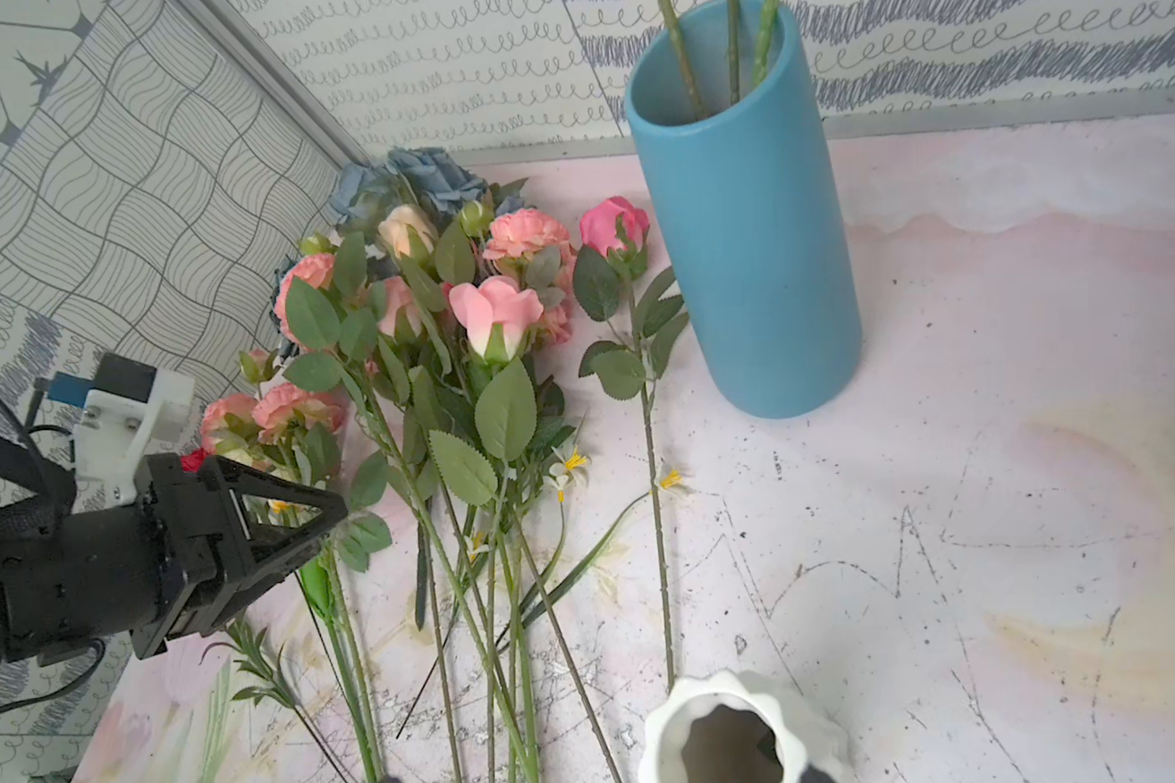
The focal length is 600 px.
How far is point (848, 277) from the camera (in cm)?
32.5
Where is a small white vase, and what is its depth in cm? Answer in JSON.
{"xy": [712, 764], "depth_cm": 19.7}
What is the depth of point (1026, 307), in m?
0.363
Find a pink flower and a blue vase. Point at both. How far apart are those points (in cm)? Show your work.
Pink flower: at (491, 303), depth ≈ 41.6 cm
Blue vase: at (736, 169), depth ≈ 24.0 cm
Offset in the image plane ≈ 12.8 cm
Depth offset = 41.6 - 24.0 = 17.6 cm
Straight-line distance = √(offset in the image plane² + depth offset²) = √(12.8² + 17.6²) = 21.8 cm
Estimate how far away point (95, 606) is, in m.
0.265
